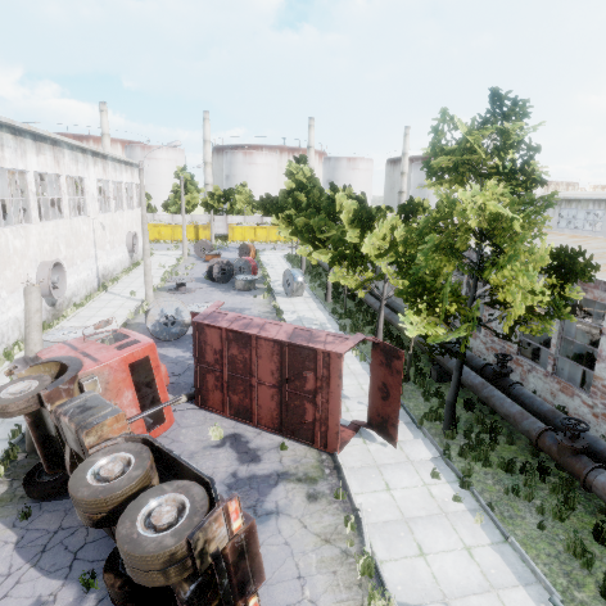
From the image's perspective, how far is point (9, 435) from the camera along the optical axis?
1255 cm

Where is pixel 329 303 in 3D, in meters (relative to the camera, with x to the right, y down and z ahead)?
(1.92, 0.02, 28.73)

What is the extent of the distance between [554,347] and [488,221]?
7111mm

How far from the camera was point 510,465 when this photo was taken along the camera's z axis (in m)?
11.0

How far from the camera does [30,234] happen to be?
21.2m

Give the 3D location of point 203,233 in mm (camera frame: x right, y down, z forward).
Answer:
(-14845, -10645, 62875)

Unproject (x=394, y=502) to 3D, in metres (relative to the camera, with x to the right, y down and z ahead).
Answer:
(2.27, 4.88, 10.05)

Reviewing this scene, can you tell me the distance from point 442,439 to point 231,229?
181 ft

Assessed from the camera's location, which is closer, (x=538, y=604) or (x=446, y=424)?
(x=538, y=604)

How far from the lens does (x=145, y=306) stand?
84.9 ft

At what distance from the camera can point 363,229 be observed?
1763 cm

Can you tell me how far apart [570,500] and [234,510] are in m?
8.41

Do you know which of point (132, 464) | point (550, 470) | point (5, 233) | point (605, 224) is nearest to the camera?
point (132, 464)

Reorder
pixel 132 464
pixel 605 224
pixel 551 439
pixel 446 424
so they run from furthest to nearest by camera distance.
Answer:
1. pixel 605 224
2. pixel 446 424
3. pixel 551 439
4. pixel 132 464

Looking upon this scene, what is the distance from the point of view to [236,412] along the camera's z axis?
535 inches

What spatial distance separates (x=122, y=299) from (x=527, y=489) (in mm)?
26233

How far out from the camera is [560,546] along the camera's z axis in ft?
28.6

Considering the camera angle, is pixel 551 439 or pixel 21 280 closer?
pixel 551 439

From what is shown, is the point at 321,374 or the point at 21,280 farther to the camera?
the point at 21,280

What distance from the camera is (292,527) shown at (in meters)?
9.35

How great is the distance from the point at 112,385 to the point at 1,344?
37.4 feet

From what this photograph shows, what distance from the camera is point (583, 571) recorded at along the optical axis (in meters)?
8.11

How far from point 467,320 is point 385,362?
2.74 metres
